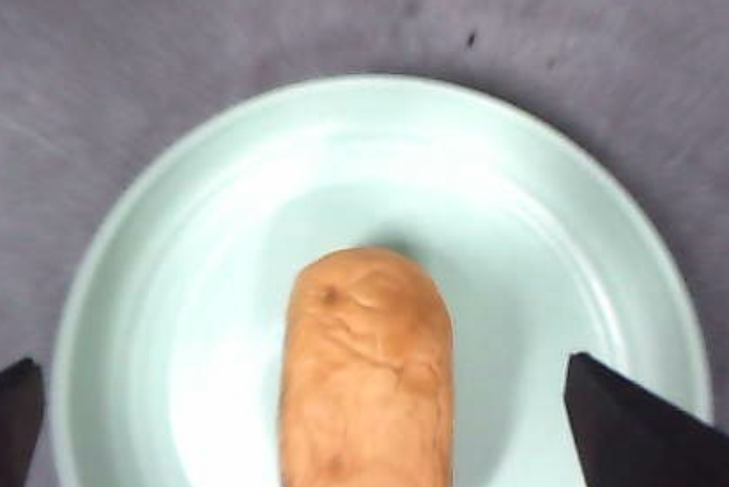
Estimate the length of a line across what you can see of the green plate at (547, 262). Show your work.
Real span: about 19.9 cm
Opposite edges: (57, 347), (701, 347)
Apparent span = 701 - 57 = 644 px
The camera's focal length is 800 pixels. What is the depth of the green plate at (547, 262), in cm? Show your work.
Distance from the camera = focal length * real span / apparent span = 800 * 19.9 / 644 = 24.7 cm
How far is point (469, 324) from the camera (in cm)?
26.1
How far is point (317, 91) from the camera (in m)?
0.264
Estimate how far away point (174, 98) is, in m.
0.299
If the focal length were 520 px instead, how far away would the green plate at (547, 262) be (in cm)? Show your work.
Distance from the camera = focal length * real span / apparent span = 520 * 19.9 / 644 = 16.1 cm
